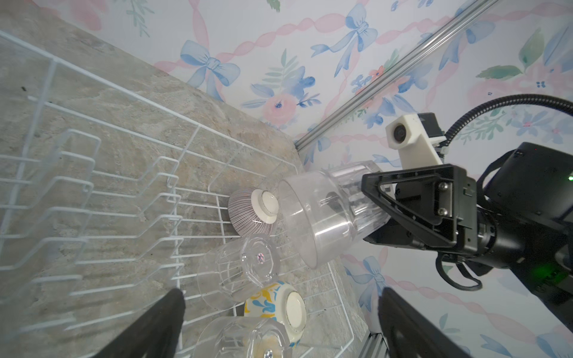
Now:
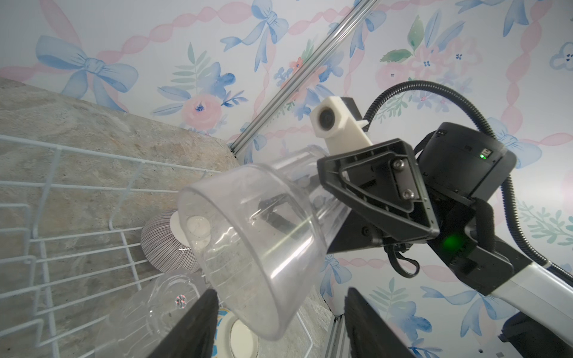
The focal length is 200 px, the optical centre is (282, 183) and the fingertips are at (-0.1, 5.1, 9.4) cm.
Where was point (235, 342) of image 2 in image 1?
[289, 309]
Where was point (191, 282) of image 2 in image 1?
[267, 247]
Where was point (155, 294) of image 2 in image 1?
[246, 246]
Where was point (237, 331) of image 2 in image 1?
[291, 301]
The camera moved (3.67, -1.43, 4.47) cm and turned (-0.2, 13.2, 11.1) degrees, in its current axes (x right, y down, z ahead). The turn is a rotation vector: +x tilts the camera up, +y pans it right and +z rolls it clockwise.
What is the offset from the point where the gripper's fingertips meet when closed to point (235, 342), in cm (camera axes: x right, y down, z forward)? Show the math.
In image 1: (289, 309)
Lens distortion: small, but non-square pixels can throw off triangulation
Depth by eye ≈ 26.3 cm
Right of the camera ≈ -6.1 cm
Down from the camera ≈ 19.5 cm
From the fingertips = (right, down, depth) - fingertips = (-6.1, 19.5, 26.3) - (-0.1, 5.1, 9.4) = (-6.0, 14.4, 16.9) cm
Is that point where the fingertips would close? no
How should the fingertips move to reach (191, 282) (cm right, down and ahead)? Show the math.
In image 1: (267, 247)
Lens distortion: small
Corrected for the turn = (267, 247) rotated by (0.2, -13.2, -11.1) degrees = (233, 255)
Disparity in x = 233 - 191 = 42 px
Pixels from centre = 233 - 282 = -49 px
Depth = (focal length * move right - pixels from centre * move ahead) / disparity = (200 * 3.67 - (-49) * 4.47) / 42 = (734 - (-219.03)) / 42 = 953.03 / 42 = 22.7 cm
Right of the camera ≈ -10.3 cm
Down from the camera ≈ 10.5 cm
From the fingertips = (right, down, depth) - fingertips = (-10.3, 10.5, 22.7) - (-0.1, 5.1, 9.4) = (-10.2, 5.4, 13.3) cm
Is that point where the fingertips would close? no
